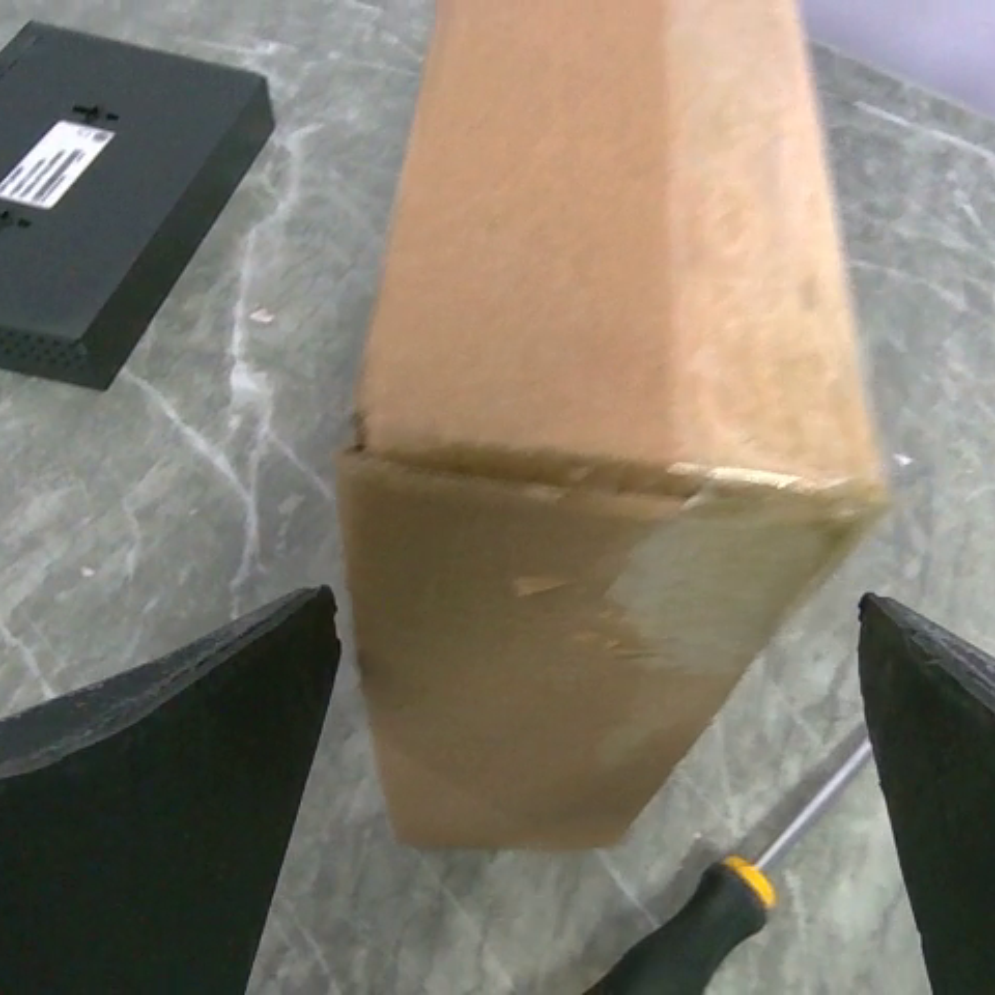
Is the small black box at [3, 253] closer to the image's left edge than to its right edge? Yes.
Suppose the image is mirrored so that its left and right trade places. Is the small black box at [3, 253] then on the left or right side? Right.
